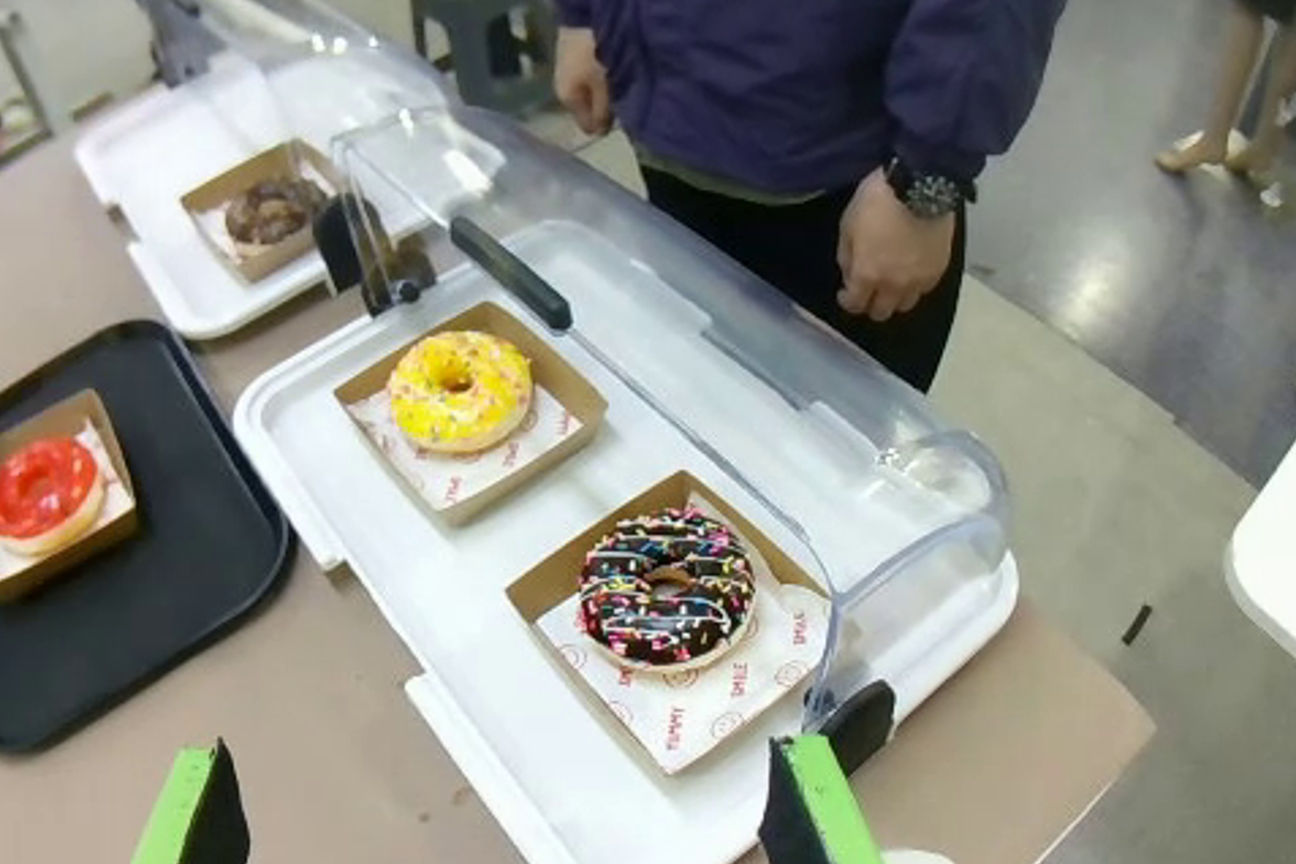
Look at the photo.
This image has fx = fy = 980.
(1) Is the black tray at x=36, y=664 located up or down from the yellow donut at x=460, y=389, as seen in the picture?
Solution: down
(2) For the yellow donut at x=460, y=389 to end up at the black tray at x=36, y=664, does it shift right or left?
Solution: left
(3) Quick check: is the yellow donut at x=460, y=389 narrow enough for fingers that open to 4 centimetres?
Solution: no
